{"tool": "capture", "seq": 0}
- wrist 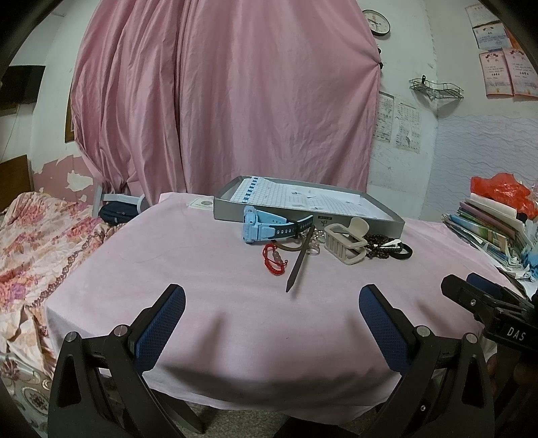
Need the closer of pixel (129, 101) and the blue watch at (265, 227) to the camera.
The blue watch at (265, 227)
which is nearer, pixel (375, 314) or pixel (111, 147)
Pixel (375, 314)
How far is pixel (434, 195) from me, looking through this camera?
94.5 centimeters
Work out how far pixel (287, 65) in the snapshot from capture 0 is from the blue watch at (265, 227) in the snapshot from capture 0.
84.9 centimeters
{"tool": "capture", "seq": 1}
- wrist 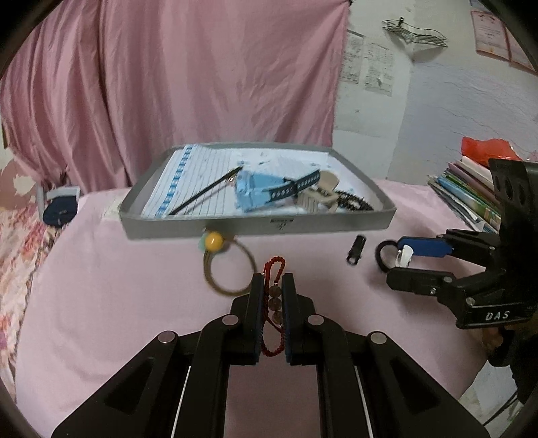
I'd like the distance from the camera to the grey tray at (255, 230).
21.8 centimeters
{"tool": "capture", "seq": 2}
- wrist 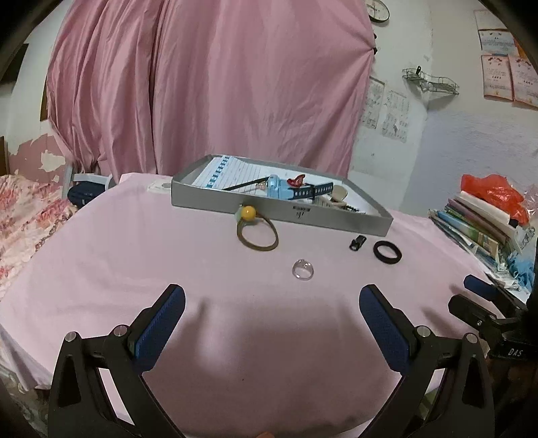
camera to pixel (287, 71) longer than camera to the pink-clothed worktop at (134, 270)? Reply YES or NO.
YES
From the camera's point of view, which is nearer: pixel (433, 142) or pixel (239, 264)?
Pixel (239, 264)
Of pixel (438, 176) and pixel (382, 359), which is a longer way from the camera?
Pixel (438, 176)
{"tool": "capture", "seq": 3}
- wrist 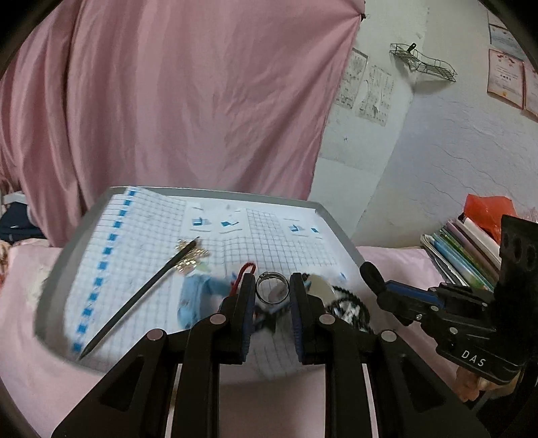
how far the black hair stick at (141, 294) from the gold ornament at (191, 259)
7.0 centimeters
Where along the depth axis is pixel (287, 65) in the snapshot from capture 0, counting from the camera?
70.4 centimeters
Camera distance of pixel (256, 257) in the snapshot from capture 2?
20.4 centimeters
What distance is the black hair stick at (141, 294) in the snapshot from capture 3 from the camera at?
15.1 centimeters
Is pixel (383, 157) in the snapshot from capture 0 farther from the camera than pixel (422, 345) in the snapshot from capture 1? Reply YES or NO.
YES
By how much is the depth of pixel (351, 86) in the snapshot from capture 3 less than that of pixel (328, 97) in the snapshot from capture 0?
10.2 centimeters
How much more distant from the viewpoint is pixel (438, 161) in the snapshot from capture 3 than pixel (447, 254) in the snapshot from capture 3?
33.4 centimeters
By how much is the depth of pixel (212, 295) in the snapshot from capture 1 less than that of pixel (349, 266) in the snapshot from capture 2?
5.4 centimeters
